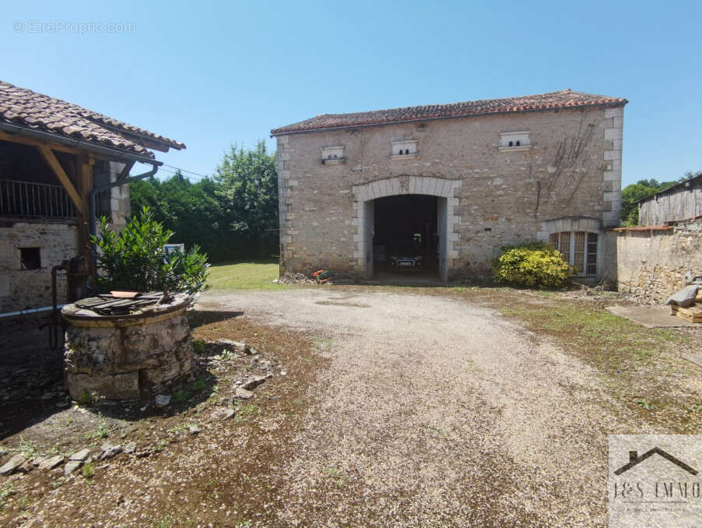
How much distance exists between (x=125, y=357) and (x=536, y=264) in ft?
33.5

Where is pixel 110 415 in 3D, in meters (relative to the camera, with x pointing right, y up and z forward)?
(-2.17, -1.37, 3.17)

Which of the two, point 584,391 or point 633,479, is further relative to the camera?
point 584,391

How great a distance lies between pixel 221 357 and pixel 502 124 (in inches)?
423

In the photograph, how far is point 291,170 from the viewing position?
12828 mm

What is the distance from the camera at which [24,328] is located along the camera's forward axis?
19.4ft

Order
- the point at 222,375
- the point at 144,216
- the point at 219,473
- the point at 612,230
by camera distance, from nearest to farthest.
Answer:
1. the point at 219,473
2. the point at 222,375
3. the point at 144,216
4. the point at 612,230

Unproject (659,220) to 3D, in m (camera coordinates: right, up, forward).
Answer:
(7.69, 1.08, 8.74)

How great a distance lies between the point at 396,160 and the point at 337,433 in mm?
10400

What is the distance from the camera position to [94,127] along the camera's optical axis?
18.2 ft

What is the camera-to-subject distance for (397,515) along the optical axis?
82.4 inches

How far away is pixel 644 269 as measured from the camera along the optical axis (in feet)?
27.7

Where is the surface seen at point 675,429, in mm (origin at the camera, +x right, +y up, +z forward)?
(2680, -1364, 2895)

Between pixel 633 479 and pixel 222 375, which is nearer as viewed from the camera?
pixel 633 479

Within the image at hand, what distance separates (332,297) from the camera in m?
9.49

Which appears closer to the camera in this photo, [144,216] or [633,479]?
[633,479]

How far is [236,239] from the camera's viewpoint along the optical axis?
77.3 ft

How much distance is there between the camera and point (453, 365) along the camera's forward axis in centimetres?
443

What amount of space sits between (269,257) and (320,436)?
70.5 feet

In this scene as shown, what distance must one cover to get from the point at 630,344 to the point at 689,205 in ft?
15.3

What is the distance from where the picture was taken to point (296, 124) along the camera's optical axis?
1322cm

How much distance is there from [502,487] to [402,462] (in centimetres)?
67

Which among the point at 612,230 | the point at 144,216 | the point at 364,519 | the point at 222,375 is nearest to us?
the point at 364,519
